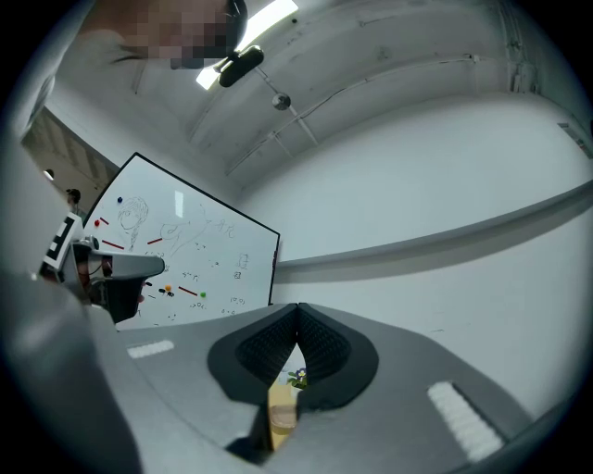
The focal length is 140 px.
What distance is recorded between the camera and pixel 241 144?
6.440 ft

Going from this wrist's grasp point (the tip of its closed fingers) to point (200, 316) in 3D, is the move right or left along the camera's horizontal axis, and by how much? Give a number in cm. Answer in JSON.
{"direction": "left", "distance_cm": 49.8}

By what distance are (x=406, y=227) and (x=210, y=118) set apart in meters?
2.615

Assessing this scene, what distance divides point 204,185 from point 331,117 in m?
2.074

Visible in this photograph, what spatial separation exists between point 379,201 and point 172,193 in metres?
1.247

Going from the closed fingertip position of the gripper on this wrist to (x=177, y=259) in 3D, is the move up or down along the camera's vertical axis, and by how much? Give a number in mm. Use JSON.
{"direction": "down", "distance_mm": 79}

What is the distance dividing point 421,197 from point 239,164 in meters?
2.427

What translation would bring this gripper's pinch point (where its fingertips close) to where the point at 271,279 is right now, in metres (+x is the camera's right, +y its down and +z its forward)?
(-0.197, 0.278, 0.869)

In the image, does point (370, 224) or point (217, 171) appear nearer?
point (370, 224)

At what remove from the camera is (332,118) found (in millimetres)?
1362

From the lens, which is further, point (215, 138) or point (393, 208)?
point (215, 138)

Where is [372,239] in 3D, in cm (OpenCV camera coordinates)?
(42.2, 3.2, 74.3)

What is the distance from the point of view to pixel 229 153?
2.112m

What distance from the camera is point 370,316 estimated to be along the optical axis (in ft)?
2.277

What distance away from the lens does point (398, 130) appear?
0.945m

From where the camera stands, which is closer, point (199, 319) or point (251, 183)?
point (199, 319)

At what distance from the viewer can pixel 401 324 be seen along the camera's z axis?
22.52 inches

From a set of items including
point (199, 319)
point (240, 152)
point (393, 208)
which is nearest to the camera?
point (199, 319)

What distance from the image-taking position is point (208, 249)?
707mm

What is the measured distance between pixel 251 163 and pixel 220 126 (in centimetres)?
78.6

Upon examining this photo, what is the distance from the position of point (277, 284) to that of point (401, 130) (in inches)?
72.14

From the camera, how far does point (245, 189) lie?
8.251ft

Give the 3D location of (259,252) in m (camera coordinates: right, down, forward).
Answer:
(-0.281, 0.134, 0.974)

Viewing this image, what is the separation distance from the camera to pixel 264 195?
72.56 inches

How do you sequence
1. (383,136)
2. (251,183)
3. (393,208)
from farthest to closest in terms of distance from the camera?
(251,183)
(383,136)
(393,208)

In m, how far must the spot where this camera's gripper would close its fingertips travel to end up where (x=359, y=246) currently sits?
0.759

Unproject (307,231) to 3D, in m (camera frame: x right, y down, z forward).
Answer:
(0.062, -0.014, 1.076)
